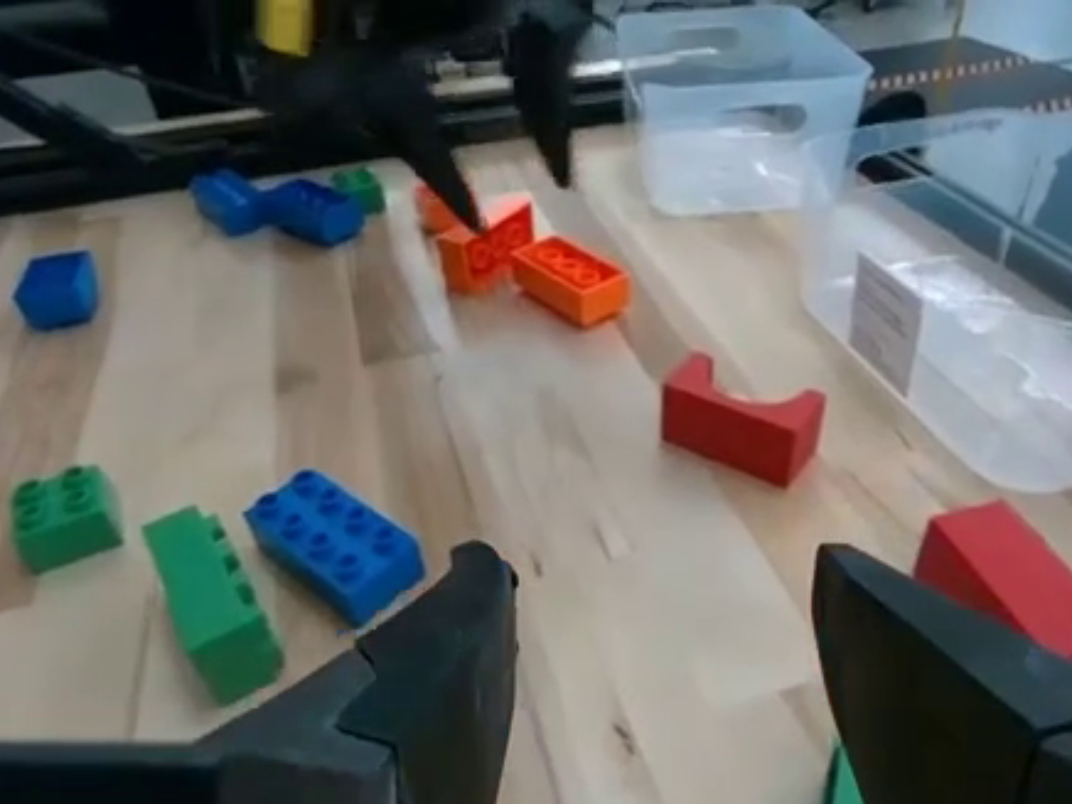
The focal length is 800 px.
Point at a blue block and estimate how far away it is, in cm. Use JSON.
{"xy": [323, 537], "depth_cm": 28.3}
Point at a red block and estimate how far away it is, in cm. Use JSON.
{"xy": [992, 564], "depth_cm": 25.0}
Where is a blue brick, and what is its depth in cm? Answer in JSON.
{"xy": [313, 212], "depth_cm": 50.4}
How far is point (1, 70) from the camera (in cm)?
81.0
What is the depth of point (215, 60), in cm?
85.4
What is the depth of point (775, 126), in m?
0.49
